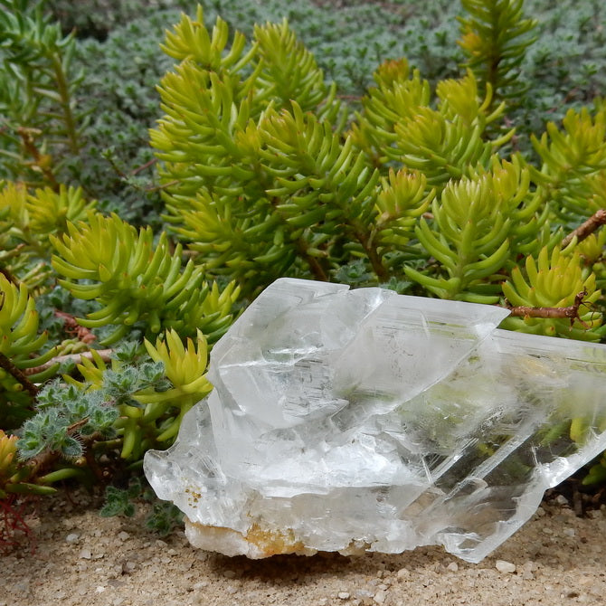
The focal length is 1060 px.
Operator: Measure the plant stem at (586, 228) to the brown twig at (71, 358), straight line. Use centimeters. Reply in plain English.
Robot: The actual distance between the plant stem at (586, 228) and the brown twig at (71, 358) is close to 12 cm.
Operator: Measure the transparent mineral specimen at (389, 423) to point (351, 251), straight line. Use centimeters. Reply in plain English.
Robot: The actual distance between the transparent mineral specimen at (389, 423) and point (351, 251) is close to 6 cm.
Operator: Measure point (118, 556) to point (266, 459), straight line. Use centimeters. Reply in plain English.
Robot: The actual distance between point (118, 556) and point (266, 459) is close to 4 cm.
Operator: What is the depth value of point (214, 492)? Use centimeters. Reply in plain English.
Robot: Point (214, 492) is at a depth of 21 cm.
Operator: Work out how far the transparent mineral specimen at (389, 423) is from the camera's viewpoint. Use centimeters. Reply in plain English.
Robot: The estimated depth of the transparent mineral specimen at (389, 423) from the camera is 21 cm.
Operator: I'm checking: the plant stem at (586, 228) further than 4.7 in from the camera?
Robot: Yes.
